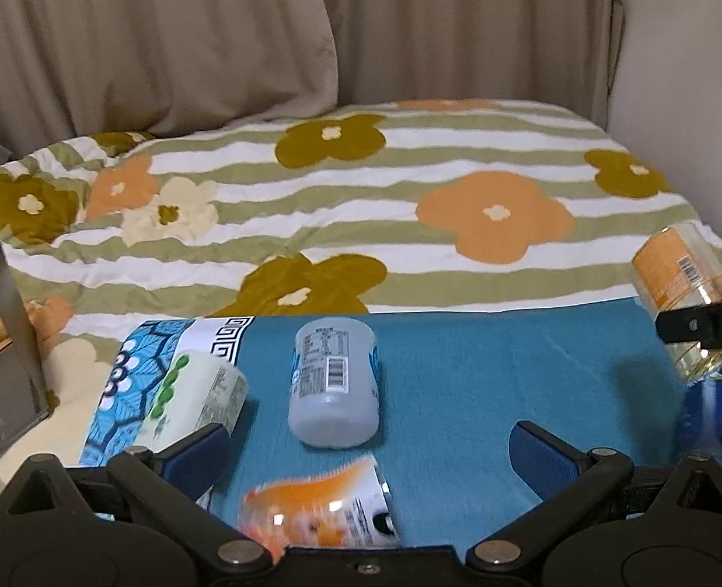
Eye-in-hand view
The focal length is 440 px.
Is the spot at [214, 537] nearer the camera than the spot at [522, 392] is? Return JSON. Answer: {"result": true}
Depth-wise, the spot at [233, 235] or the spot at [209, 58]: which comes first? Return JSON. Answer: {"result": "spot at [233, 235]"}
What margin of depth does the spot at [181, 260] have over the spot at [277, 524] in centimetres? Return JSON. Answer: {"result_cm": 57.4}
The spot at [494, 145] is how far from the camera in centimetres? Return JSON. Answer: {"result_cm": 94.5}
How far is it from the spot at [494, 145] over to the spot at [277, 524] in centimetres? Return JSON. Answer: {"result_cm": 94.5}
